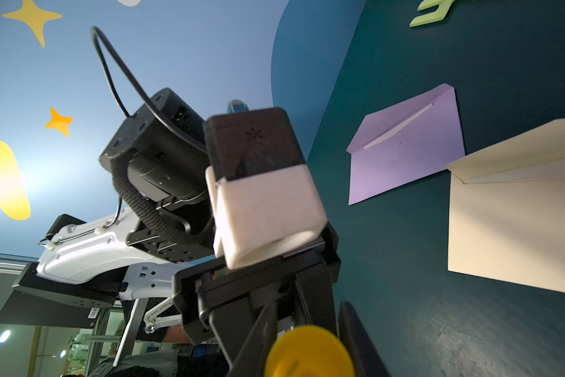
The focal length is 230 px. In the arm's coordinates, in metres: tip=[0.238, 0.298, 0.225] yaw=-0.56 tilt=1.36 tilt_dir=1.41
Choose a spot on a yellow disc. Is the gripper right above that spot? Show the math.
Yellow disc: at (308, 366)
Going straight down, the gripper lands at: (548, 349)
Error right in the picture ≈ 0.017 m (measured parallel to the ground, though from here the point appears left of the landing spot)
Error up in the picture ≈ -0.015 m
Picture right, in the arm's axes = (cos(yaw), sin(yaw)) = (cos(-0.56), sin(-0.56)) = (0.847, -0.531)
Picture up, in the arm's axes = (-sin(yaw), cos(yaw)) = (0.531, 0.847)
Move = error right × picture right + error up × picture up = 0.017 × (0.847, -0.531) + (-0.015) × (0.531, 0.847) = (0.006, -0.022) m
New position = tip + move = (0.238, 0.298) + (0.006, -0.022) = (0.244, 0.276) m
Length of the move = √(0.006² + (-0.022)²) = 0.023 m
Lined up (within 0.02 m)? 0.023 ≥ 0.02, so no
